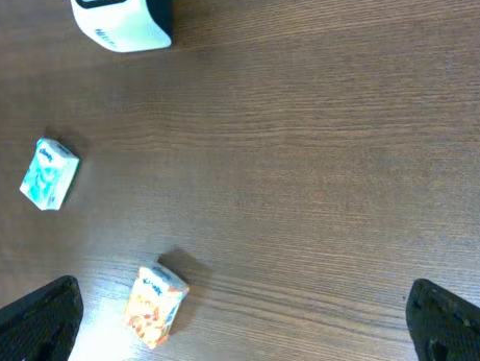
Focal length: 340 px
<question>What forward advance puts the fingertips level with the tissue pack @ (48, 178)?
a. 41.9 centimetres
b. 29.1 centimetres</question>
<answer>b</answer>
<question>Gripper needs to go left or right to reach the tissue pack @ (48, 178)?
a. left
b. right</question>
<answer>a</answer>
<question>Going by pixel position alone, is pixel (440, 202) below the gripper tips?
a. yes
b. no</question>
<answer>b</answer>
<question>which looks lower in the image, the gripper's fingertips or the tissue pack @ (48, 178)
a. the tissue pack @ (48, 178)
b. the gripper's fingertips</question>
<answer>b</answer>
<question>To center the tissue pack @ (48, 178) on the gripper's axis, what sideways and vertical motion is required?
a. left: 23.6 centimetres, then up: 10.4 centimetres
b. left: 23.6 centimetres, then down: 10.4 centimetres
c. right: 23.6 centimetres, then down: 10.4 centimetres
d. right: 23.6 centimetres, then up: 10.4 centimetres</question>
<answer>b</answer>
